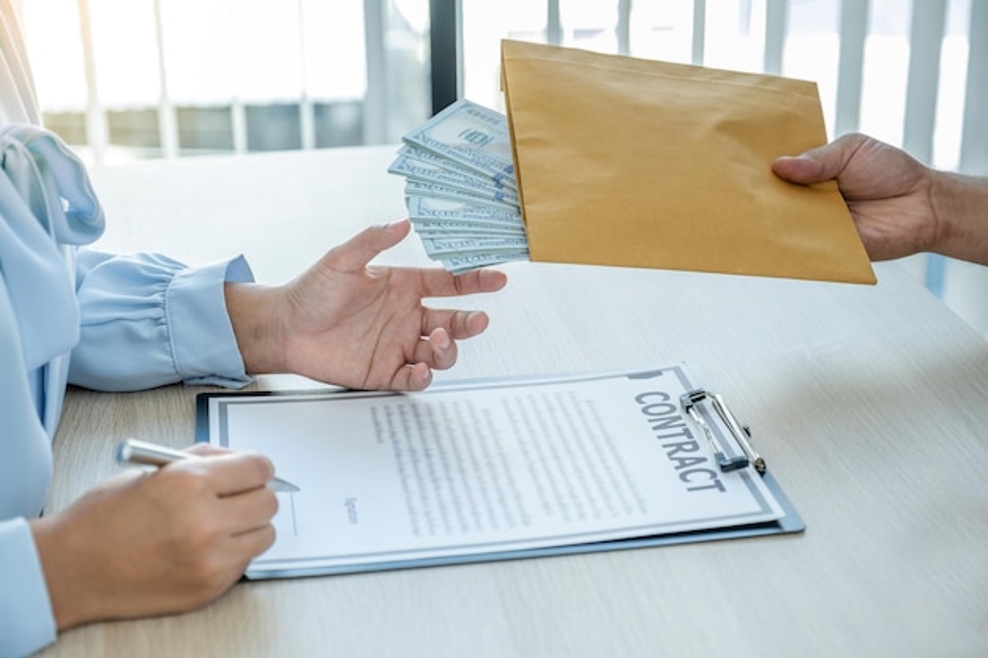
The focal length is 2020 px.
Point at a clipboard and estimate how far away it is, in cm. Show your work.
Pixel: (490, 554)
Edge pixels: (196, 436), (783, 493)
Size in pixels = sqrt((783 - 196)**2 + (493 - 436)**2) = 590 px
Physical size ~ 29.6 cm
Distance from the camera = focal length * physical size / size in pixels = 2020 * 29.6 / 590 = 101.3 cm
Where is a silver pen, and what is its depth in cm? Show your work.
Pixel: (174, 455)
Edge pixels: (117, 447), (300, 489)
Size in pixels = sqrt((300 - 117)**2 + (489 - 447)**2) = 188 px
Physical size ~ 8.5 cm
Distance from the camera = focal length * physical size / size in pixels = 2020 * 8.5 / 188 = 91.3 cm
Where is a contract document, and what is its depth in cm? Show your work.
Pixel: (491, 471)
Edge pixels: (198, 437), (770, 475)
Size in pixels = sqrt((770 - 198)**2 + (475 - 437)**2) = 573 px
Physical size ~ 29.5 cm
Distance from the camera = focal length * physical size / size in pixels = 2020 * 29.5 / 573 = 104.0 cm
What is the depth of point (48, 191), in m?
1.074
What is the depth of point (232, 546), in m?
0.937
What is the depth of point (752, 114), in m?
1.237
